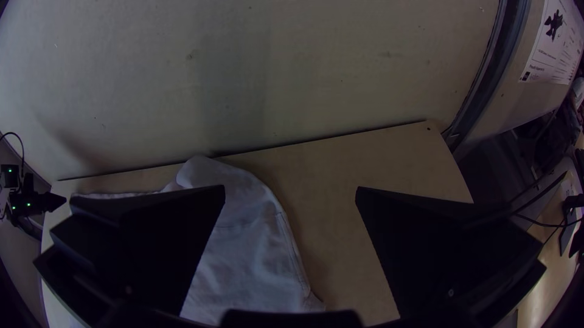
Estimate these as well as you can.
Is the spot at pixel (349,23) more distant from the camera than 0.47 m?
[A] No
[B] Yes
[A]
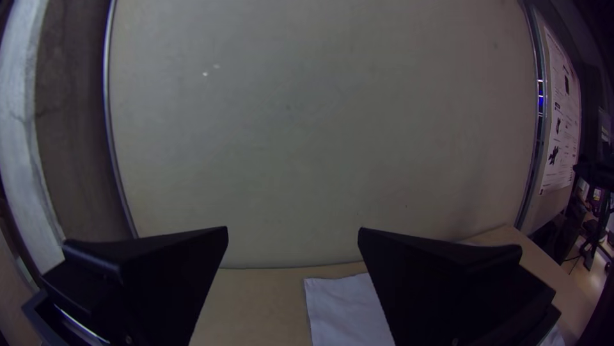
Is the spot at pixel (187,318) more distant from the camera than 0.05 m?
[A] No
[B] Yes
[B]
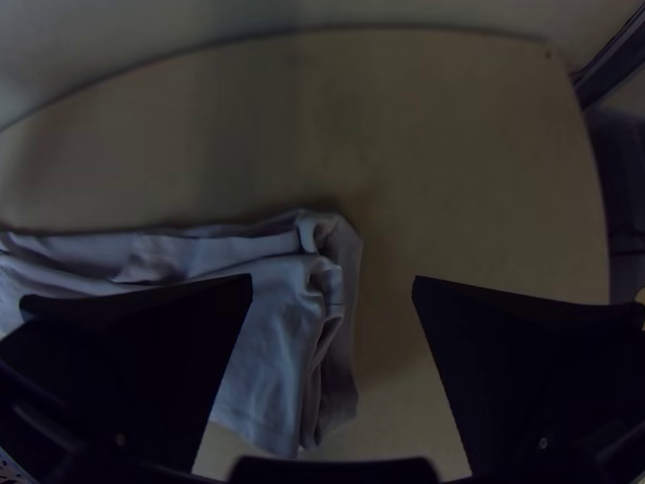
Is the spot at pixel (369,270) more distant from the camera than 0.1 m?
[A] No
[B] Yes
[B]
